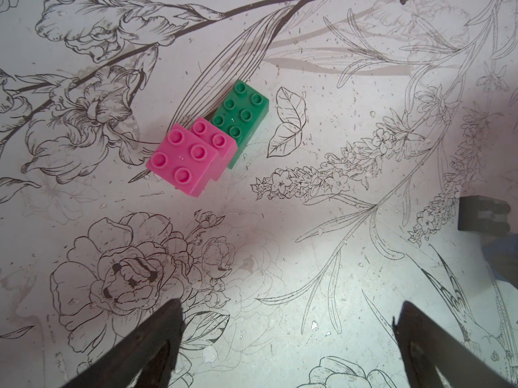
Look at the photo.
To get my fingers lined up with the green brick at (242, 111), which way and how far do I move sideways?
Answer:
Probably 39 mm to the left.
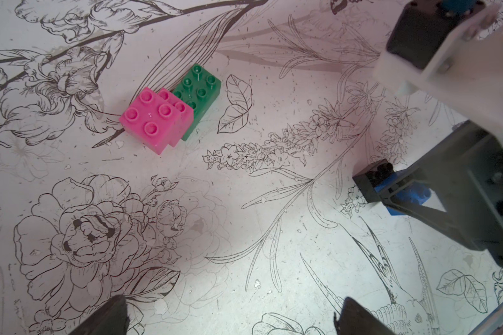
To get my fingers lined up with the green brick at (200, 87), which way and how far do I move sideways?
Answer:
Probably 32 mm to the left.
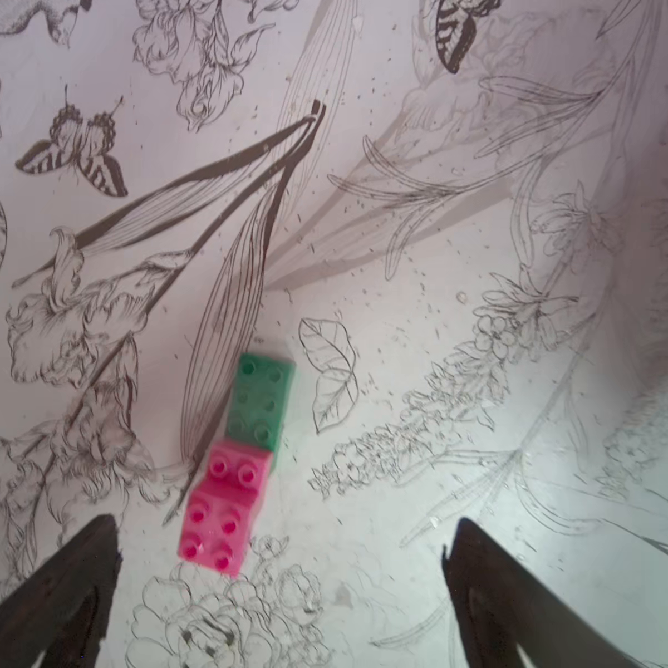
To get my fingers lined up with the green brick at (259, 398), which way and how far do I move sideways?
Answer:
Probably 15 mm to the left.
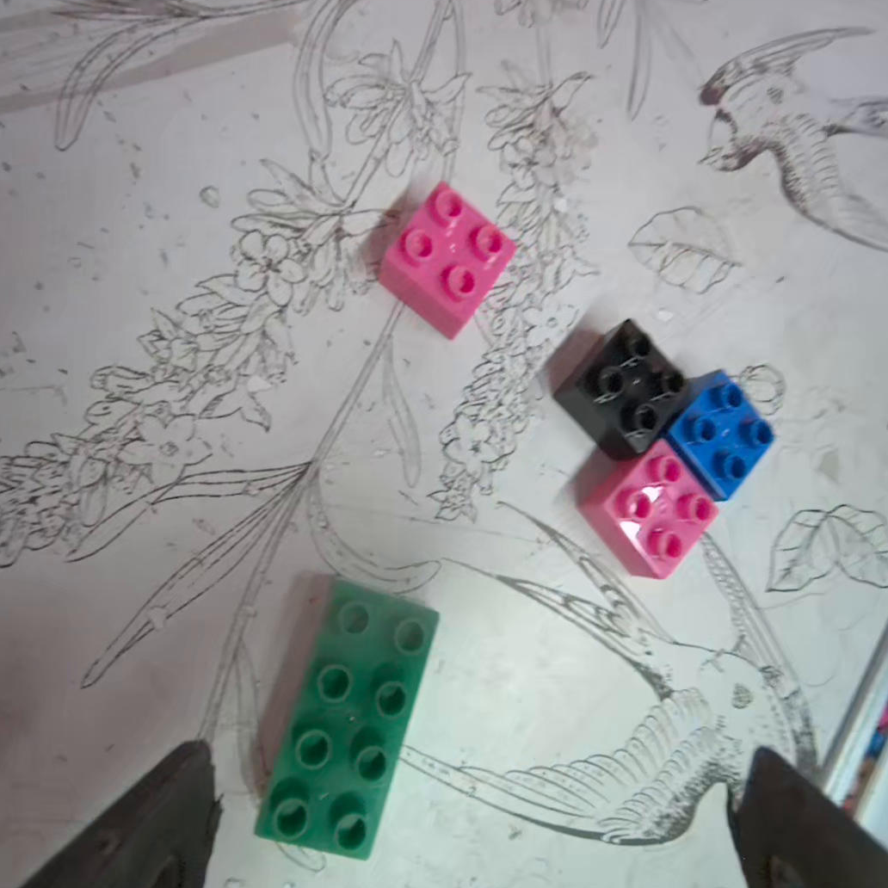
To get my fingers lined up with the green brick, which way and how far do I move sideways?
Answer:
Probably 37 mm to the left.
